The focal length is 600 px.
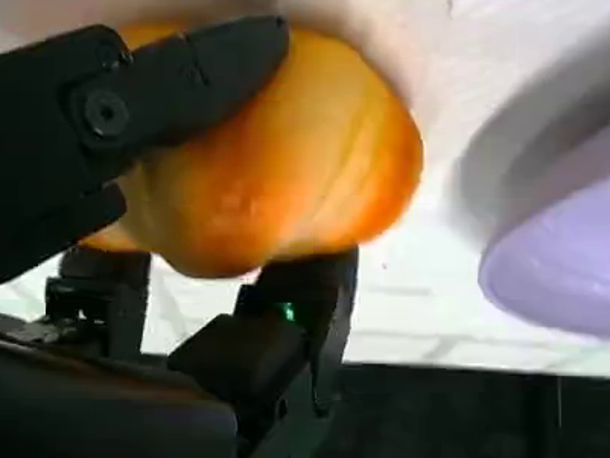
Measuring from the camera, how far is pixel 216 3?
0.430 feet

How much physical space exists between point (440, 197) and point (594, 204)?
4.9cm

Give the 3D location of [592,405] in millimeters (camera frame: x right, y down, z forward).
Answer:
(336, 208, 725)

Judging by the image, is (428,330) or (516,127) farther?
(428,330)

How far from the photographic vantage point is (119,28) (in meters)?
0.138

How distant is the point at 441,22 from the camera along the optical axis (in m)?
0.135

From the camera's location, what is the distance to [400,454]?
70.5cm

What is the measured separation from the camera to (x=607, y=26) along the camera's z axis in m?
0.136

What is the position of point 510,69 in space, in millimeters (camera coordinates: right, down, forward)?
(48, -38, 149)

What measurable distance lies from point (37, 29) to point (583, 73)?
131 mm

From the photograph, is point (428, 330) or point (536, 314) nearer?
point (536, 314)

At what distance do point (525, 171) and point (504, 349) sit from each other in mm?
256

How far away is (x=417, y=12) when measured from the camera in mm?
133

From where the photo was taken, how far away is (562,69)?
0.489ft

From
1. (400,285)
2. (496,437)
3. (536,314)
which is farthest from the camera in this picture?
(496,437)

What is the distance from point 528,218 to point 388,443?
24.05 inches

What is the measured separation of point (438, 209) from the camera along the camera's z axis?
0.221 m

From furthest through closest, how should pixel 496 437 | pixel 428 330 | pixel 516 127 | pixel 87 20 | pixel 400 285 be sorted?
pixel 496 437, pixel 428 330, pixel 400 285, pixel 516 127, pixel 87 20

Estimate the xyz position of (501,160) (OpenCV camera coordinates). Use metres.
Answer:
(0.059, -0.020, 0.188)

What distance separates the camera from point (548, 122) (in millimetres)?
169

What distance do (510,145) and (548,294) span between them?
0.088 meters

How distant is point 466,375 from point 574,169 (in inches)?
24.96

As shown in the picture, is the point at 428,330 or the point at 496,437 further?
the point at 496,437
